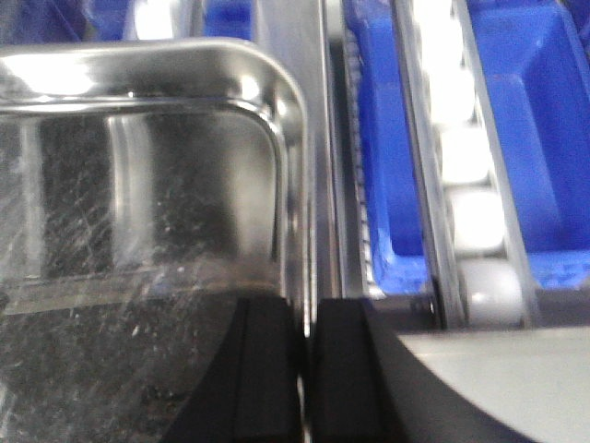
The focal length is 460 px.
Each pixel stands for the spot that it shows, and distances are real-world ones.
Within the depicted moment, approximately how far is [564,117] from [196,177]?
71.1 cm

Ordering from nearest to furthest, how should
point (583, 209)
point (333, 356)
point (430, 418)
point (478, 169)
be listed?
point (430, 418) < point (333, 356) < point (478, 169) < point (583, 209)

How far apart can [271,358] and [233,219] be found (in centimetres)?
11.0

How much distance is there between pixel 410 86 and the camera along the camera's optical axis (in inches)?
9.37

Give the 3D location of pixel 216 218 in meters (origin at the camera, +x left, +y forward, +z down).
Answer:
(0.034, 0.196, 0.005)

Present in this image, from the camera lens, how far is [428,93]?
0.792ft

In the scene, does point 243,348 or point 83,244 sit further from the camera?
point 83,244

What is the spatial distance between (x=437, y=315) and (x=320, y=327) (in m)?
0.127

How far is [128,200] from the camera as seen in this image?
20.4 cm

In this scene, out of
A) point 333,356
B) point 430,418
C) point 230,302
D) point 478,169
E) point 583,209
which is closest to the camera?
point 430,418

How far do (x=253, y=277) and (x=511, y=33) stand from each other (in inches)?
31.35

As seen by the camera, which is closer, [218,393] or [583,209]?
[218,393]

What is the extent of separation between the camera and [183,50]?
0.617 ft

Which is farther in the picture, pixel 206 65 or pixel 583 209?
pixel 583 209

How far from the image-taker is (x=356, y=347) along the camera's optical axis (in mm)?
93

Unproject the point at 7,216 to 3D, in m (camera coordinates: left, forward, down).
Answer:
(0.129, 0.206, 0.004)

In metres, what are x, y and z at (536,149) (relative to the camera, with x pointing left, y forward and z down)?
(-0.408, 0.772, -0.098)

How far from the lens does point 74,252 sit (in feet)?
0.657

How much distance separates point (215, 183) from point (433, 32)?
0.158m

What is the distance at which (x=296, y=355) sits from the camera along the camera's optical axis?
0.322 ft

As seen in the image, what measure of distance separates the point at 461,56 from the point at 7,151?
23.6 cm

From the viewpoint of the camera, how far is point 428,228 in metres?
0.216

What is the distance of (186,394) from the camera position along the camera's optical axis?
0.173 meters
